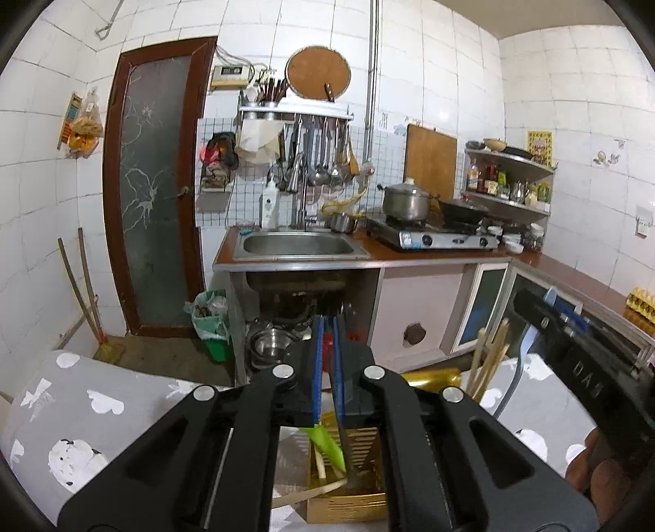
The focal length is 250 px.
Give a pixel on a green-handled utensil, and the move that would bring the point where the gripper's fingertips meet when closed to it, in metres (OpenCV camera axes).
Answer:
(328, 446), offset (0.001, 0.101, 0.017)

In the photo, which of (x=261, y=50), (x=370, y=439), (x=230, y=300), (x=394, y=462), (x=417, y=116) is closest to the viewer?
(x=394, y=462)

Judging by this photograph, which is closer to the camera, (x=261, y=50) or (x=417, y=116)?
(x=261, y=50)

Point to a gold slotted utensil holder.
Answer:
[360, 483]

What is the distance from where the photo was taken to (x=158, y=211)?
1.170 m

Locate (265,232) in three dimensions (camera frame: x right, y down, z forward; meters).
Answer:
(-0.304, -0.140, 1.204)

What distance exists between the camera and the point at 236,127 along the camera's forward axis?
3.657ft

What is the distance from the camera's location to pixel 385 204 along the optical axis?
1188 millimetres

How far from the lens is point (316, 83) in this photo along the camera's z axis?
1.131 m

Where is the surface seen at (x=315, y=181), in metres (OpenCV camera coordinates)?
(-0.060, -0.403, 1.234)

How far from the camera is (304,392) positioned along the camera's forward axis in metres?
0.072

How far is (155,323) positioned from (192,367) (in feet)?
1.550

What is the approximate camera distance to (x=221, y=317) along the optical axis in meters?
1.047

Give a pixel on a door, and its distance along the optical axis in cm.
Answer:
[158, 184], 111.9 cm

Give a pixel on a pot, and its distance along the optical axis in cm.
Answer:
(409,201), 110.5 cm

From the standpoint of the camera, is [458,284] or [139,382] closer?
[139,382]

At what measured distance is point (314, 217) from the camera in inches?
52.74

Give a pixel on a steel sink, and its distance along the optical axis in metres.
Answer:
(297,246), 1.055 metres

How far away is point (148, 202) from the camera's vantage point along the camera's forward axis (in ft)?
3.727

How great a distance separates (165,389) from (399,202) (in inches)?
44.19

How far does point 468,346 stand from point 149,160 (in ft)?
7.164

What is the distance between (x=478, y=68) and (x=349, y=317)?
2.169 metres
